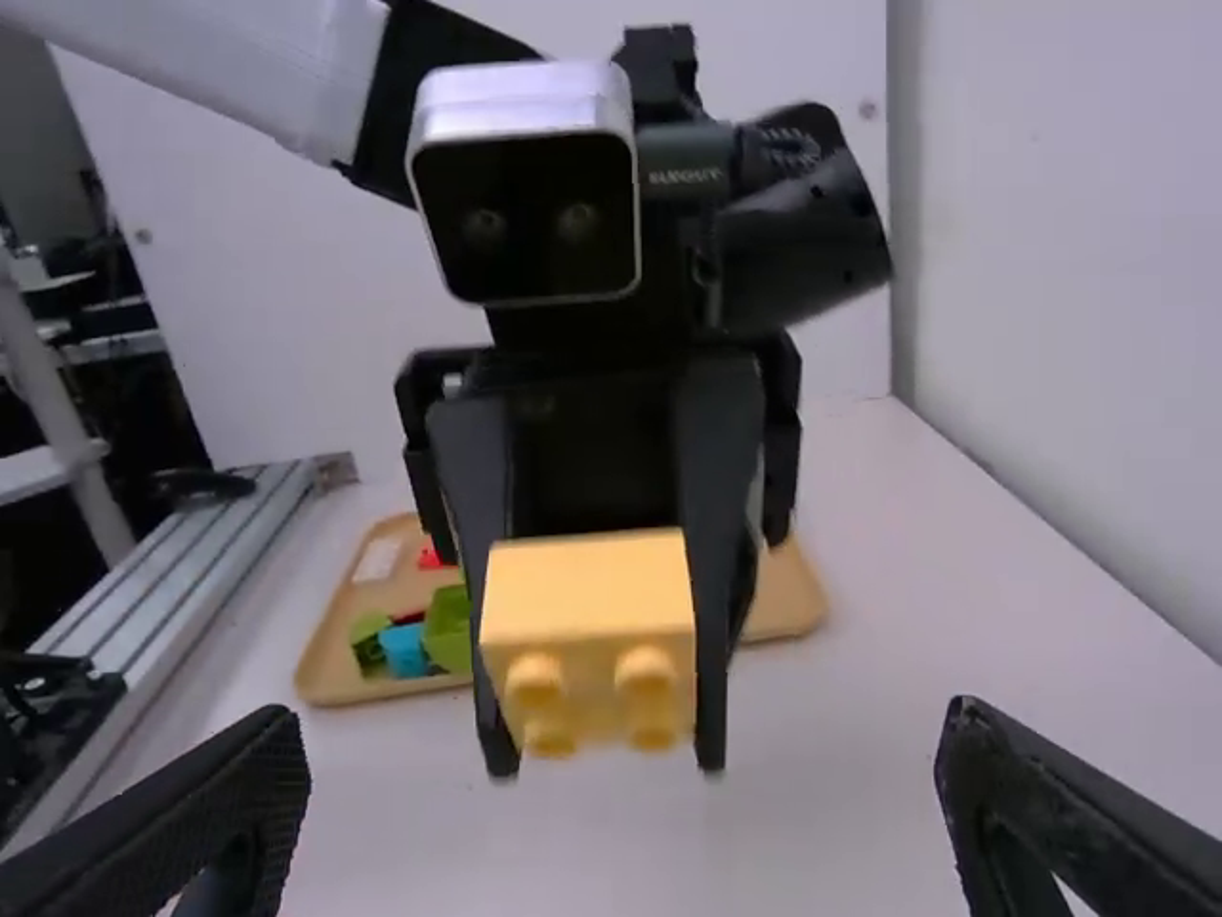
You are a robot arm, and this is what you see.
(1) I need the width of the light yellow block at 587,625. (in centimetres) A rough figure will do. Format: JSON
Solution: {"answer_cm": 3}
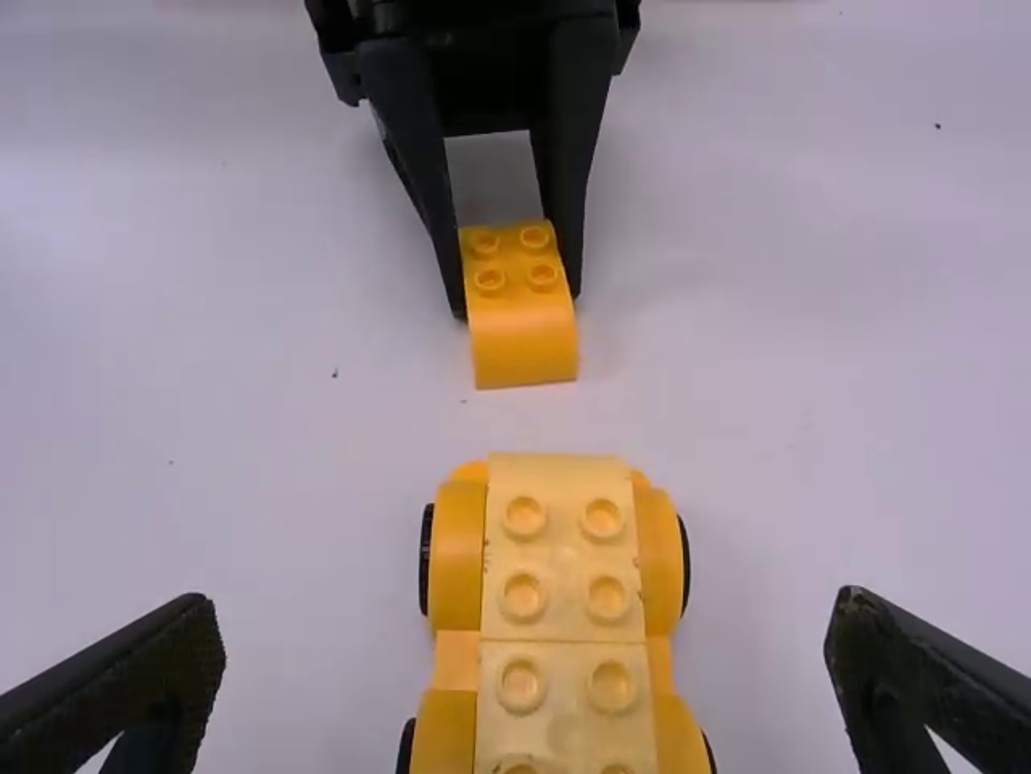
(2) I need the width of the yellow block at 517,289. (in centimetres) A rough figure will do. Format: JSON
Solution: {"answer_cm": 3}
